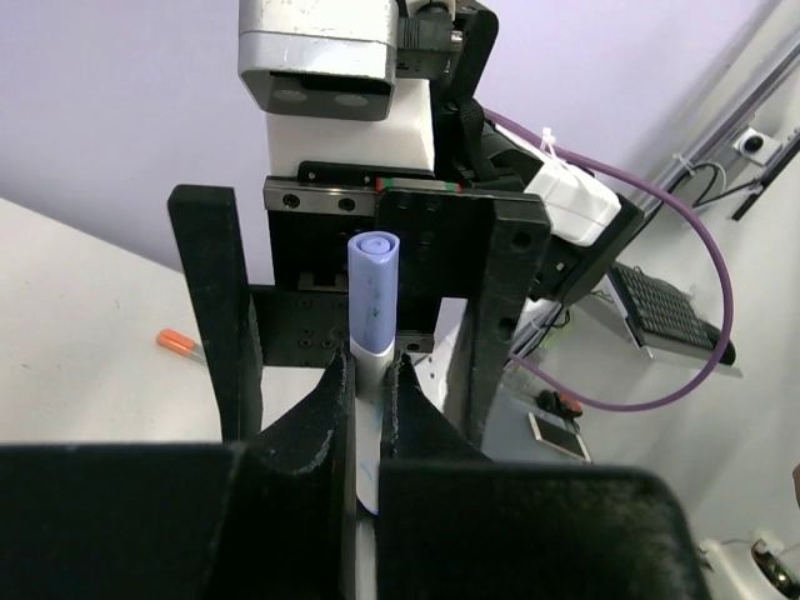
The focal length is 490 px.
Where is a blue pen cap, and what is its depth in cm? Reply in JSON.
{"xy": [373, 250], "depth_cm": 11.8}
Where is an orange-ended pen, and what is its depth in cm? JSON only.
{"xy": [170, 340], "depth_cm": 63.5}
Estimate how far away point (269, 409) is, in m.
0.657
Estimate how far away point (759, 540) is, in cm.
89.5
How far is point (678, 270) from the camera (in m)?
1.003
